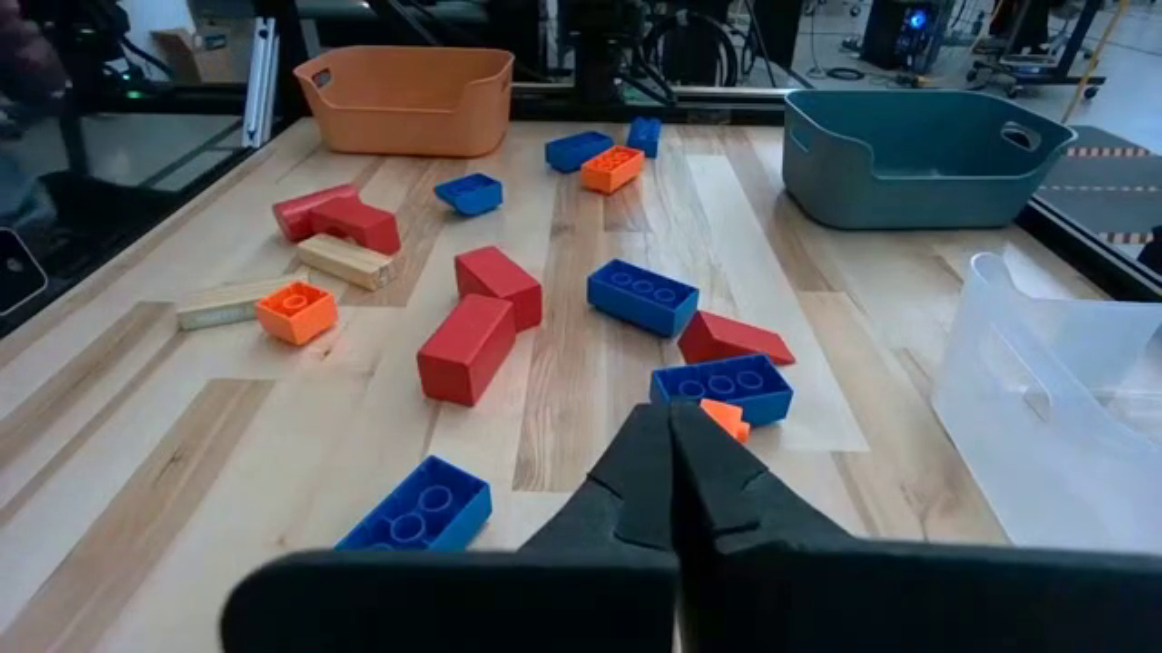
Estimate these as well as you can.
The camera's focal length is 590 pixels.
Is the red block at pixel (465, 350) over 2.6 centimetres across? Yes
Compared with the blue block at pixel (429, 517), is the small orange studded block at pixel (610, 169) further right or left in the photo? Right
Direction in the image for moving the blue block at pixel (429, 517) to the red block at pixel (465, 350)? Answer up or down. Up
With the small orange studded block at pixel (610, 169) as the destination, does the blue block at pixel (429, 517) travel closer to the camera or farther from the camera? Farther
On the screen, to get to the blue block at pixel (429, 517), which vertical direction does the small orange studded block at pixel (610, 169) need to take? Down
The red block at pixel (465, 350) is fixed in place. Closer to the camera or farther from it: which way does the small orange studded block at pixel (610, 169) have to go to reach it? Closer
